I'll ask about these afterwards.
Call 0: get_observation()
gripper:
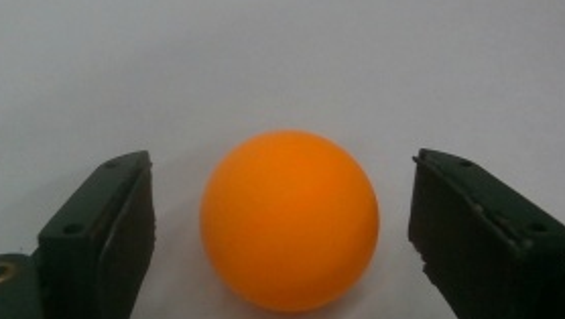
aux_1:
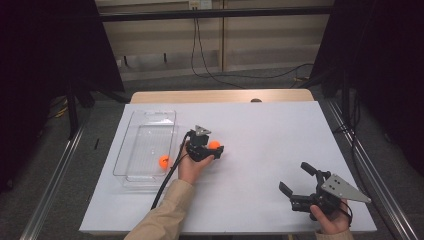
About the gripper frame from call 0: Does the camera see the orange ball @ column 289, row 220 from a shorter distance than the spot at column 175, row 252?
Yes.

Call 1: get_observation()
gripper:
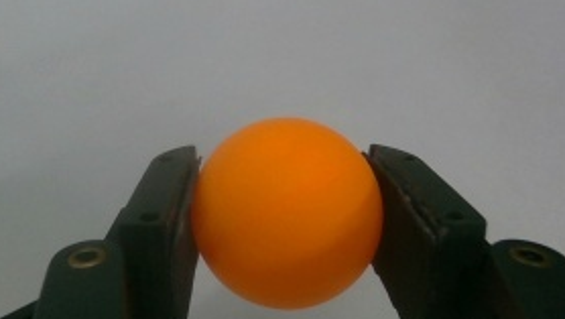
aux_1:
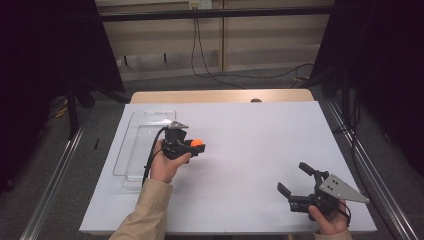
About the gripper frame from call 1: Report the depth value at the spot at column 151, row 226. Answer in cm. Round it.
7cm.

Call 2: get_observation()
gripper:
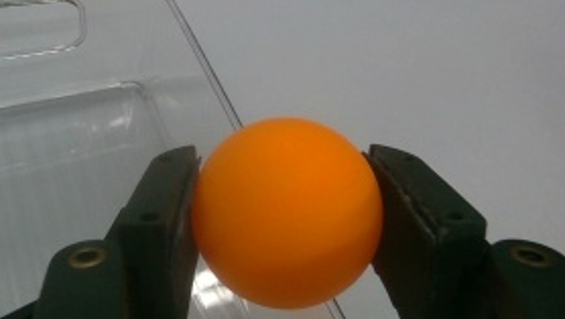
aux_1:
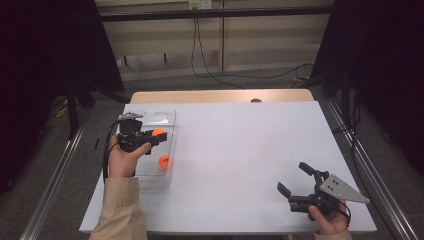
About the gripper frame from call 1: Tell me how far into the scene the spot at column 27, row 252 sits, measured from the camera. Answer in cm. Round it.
15cm.

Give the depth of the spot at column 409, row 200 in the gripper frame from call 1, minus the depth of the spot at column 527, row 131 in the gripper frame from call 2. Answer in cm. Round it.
-28cm.

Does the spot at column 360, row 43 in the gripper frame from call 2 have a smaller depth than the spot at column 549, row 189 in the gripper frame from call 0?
No.

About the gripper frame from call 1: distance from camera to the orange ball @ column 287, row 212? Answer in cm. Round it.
8cm.

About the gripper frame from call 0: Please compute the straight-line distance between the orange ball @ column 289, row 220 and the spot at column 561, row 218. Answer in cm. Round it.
11cm.

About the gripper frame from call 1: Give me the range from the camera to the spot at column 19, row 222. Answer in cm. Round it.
15cm.

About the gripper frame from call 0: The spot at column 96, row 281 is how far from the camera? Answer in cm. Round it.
6cm.

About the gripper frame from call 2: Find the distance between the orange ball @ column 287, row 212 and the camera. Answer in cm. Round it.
8cm.

